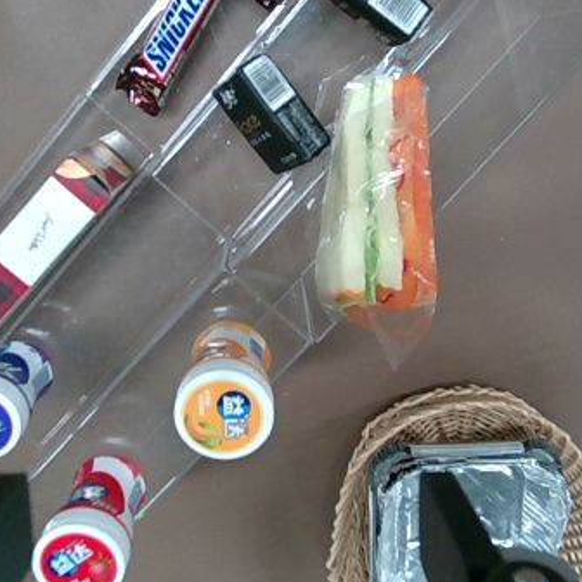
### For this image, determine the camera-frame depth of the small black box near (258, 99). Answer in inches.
approximately 16.1 in

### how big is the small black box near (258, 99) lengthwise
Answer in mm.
approximately 70 mm

